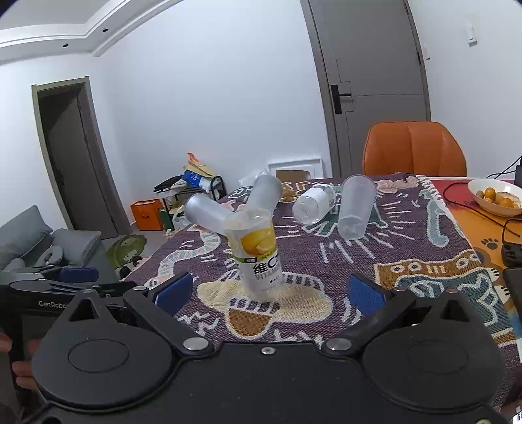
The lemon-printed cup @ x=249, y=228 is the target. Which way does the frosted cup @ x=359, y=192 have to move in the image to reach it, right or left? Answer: left
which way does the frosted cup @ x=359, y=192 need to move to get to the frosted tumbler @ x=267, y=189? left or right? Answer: left
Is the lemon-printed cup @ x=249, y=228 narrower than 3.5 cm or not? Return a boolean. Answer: false
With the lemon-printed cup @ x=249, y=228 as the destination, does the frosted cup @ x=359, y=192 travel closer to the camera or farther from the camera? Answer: closer
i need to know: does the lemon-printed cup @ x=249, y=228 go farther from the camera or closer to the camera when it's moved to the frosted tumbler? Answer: farther
